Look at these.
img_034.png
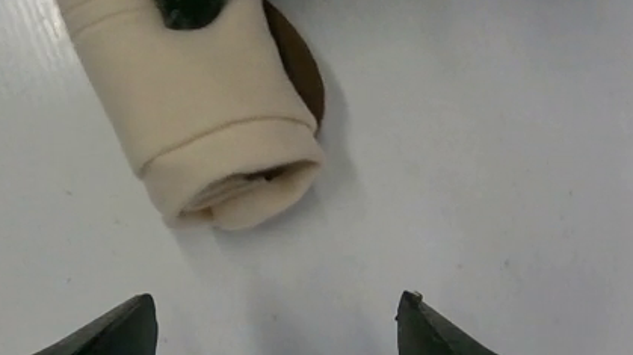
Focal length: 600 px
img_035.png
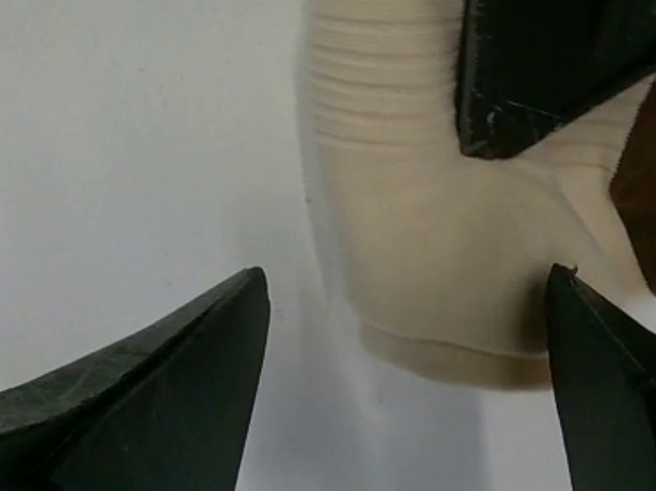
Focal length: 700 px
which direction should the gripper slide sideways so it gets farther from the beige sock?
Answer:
Left
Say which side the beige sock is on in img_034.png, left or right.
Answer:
Left
